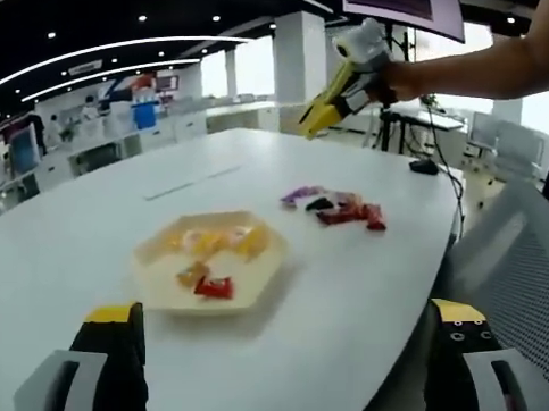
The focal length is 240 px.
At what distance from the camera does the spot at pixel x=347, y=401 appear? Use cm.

14.7 cm.

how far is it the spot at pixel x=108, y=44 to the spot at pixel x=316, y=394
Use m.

5.652 m.

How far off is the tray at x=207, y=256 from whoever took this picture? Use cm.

32.8 cm.

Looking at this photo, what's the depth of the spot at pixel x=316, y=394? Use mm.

158 mm.

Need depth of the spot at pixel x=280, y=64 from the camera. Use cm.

412.3 cm.

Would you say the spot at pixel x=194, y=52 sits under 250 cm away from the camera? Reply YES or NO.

NO.

